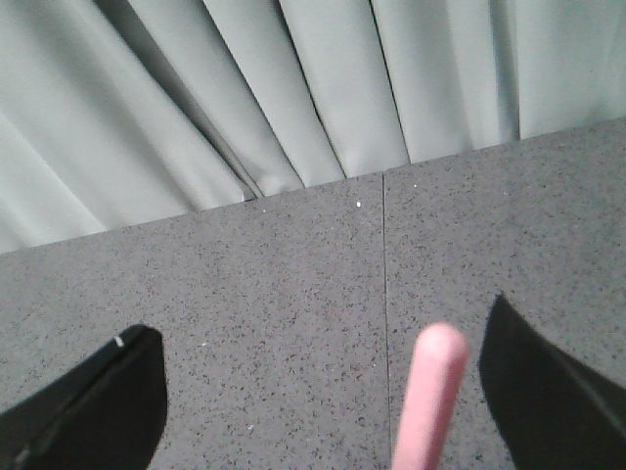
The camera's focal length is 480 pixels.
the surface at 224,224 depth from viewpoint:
536 mm
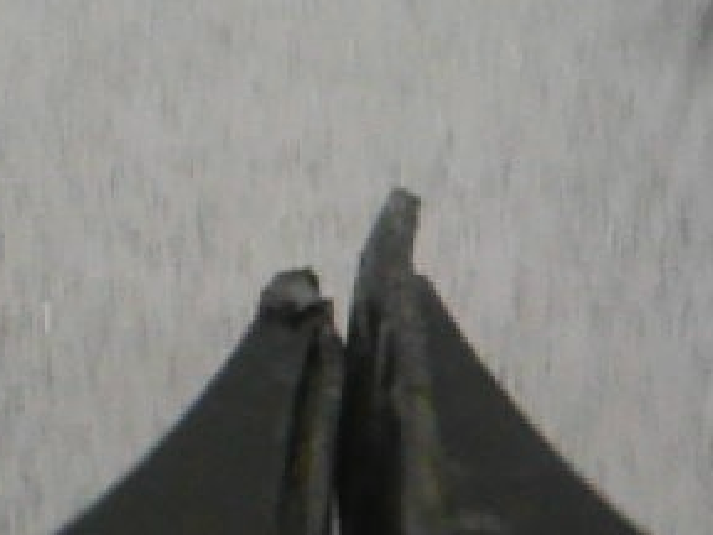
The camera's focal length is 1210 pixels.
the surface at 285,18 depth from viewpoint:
384 mm
